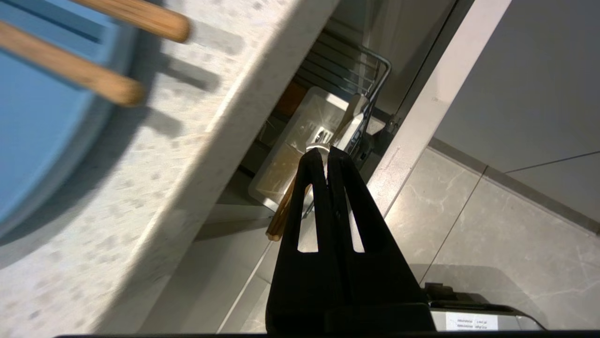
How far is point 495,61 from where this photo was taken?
0.411 m

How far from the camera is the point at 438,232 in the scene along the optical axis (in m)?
0.864

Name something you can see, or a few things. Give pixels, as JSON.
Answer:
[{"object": "pull-out dish rack", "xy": [361, 71]}, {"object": "white utensil caddy", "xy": [300, 141]}]

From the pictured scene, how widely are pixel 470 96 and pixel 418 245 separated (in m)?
0.501

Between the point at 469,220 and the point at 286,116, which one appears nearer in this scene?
the point at 286,116

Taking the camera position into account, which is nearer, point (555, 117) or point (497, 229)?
point (555, 117)

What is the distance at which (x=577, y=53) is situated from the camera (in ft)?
1.130

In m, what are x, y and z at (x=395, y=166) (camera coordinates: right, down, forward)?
(0.058, -0.003, 0.178)

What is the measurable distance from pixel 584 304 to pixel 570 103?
27.40 inches

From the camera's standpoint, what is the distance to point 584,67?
356 mm

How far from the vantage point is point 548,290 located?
0.801 m

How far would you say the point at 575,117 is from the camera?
1.446 ft

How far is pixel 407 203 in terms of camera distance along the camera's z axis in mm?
878

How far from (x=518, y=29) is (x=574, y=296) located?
2.700 ft

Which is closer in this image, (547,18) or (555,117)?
(547,18)

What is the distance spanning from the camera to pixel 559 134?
0.492 meters

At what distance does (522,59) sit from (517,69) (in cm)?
1.9

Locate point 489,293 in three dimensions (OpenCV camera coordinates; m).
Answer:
(0.527, 0.335, 0.819)
